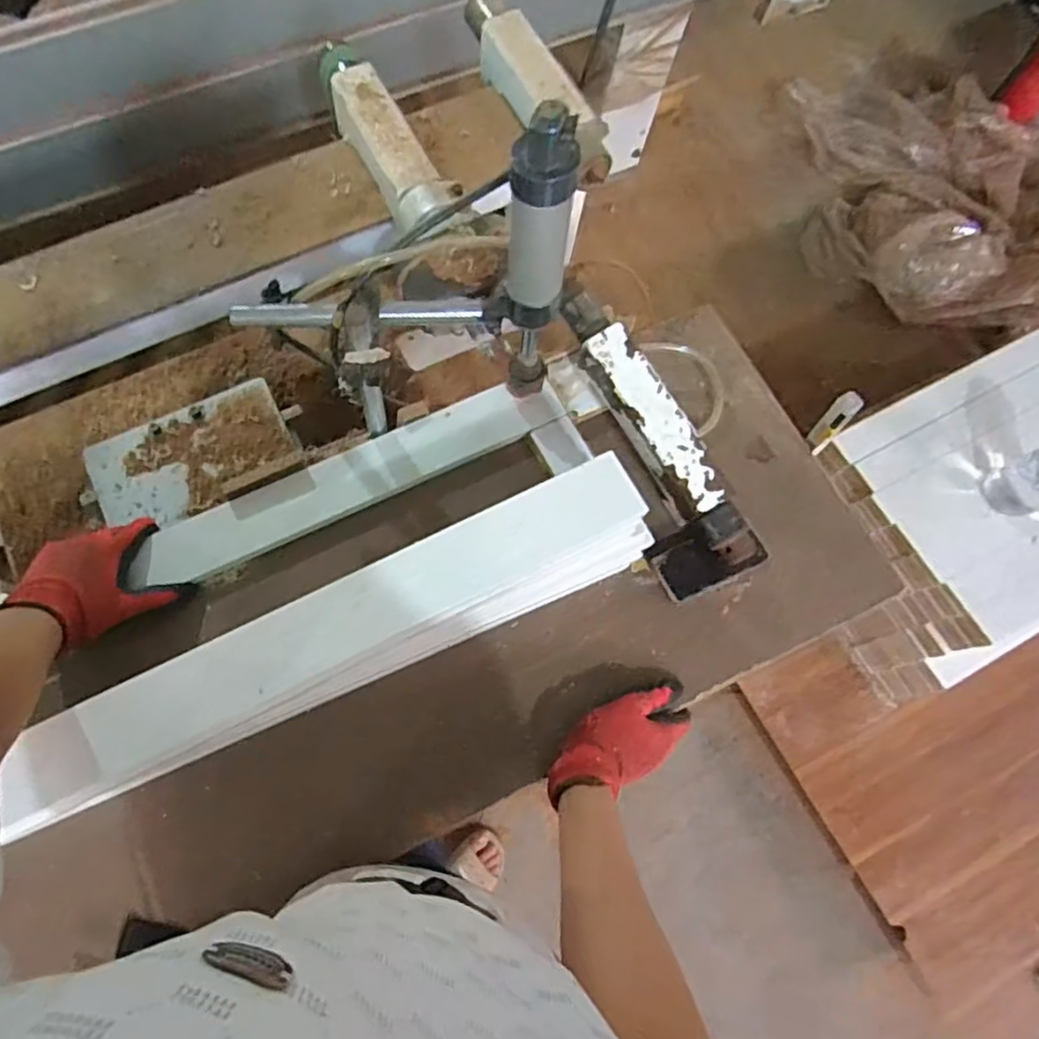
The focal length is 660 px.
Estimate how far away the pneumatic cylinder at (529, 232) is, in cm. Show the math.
Endpoints: (556, 100), (509, 390)
True size ≈ 24.5 cm
Size in pixels = √((556 - 509)² + (390 - 100)²) = 294 px
Depth = focal length · true size / size in pixels = 660 · 24.5 / 294 = 55.0 cm
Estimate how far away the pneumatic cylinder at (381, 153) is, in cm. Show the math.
Endpoints: (327, 46), (432, 218)
True size ≈ 24.1 cm
Size in pixels = √((432 - 327)² + (218 - 46)²) = 202 px
Depth = focal length · true size / size in pixels = 660 · 24.1 / 202 = 78.7 cm
